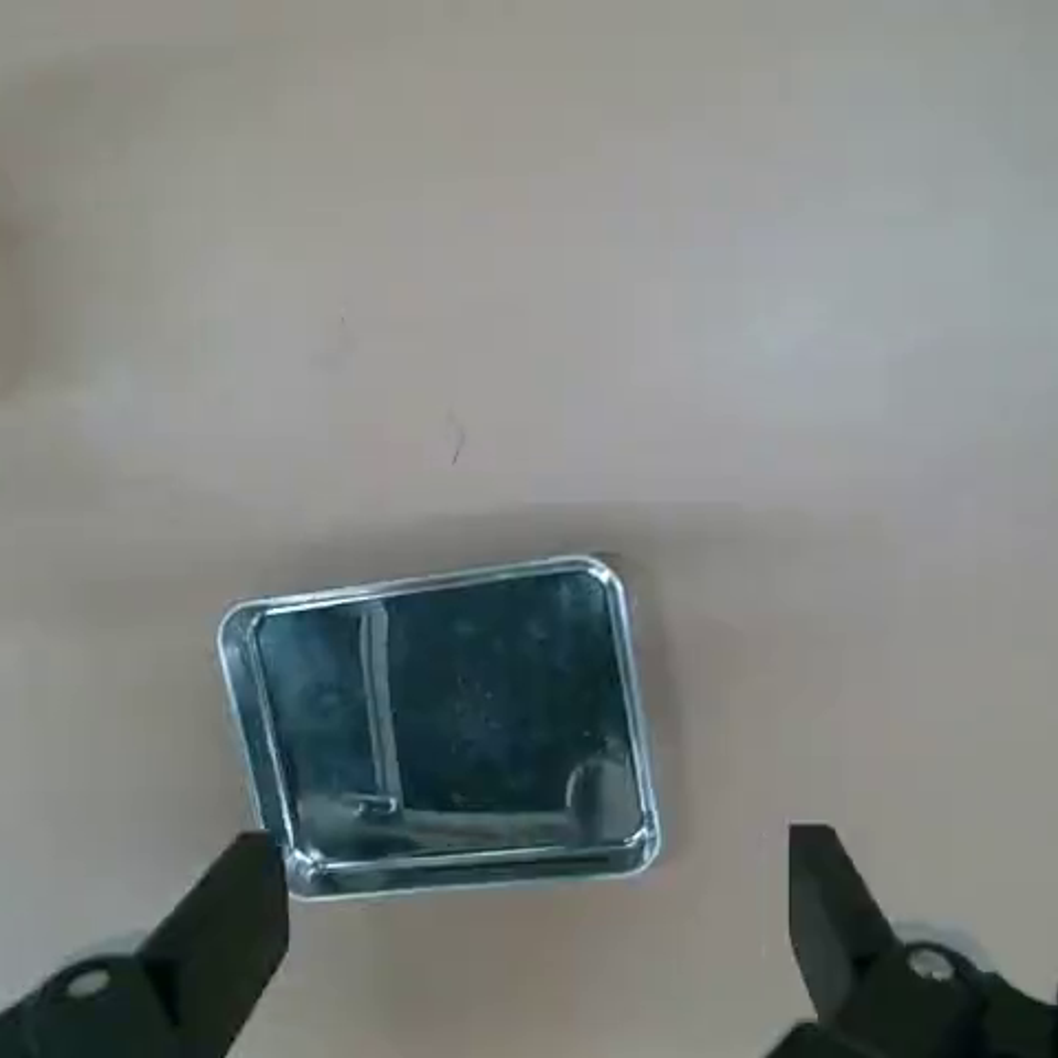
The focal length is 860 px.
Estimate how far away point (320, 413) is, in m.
0.54
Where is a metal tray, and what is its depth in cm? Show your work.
Pixel: (444, 732)
Opposite edges: (248, 764), (641, 709)
Span in pixels = sqrt((641 - 248)^2 + (764 - 709)^2) = 397 px
Physical span ≈ 26.7 cm
Distance from the camera = focal length * physical span / span in pixels = 860 * 26.7 / 397 = 57.8 cm
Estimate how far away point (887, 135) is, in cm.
47.0
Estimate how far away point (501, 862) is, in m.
0.56
